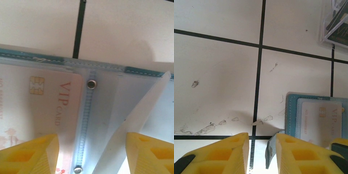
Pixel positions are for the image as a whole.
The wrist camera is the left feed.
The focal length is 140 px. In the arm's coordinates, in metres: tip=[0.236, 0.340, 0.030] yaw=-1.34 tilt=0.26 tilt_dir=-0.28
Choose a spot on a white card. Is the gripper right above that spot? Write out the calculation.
White card: pixel (35, 108)
Where the gripper would land: (89, 131)
Offset right in the image ≈ -0.036 m
Offset up in the image ≈ 0.020 m
Image right, in the arm's axes = (cos(yaw), sin(yaw)) = (cos(-1.34), sin(-1.34)) = (0.229, -0.973)
Image up, in the arm's axes = (-sin(yaw), cos(yaw)) = (0.973, 0.229)
Move = offset right × image right + offset up × image up = -0.036 × (0.229, -0.973) + 0.020 × (0.973, 0.229) = (0.011, 0.040) m
Goal = tip + move = (0.236, 0.340) + (0.011, 0.040) = (0.247, 0.380) m
Length of the move = √(0.011² + 0.040²) = 0.041 m
Lined up (within 0.02 m)? 0.041 ≥ 0.02, so no
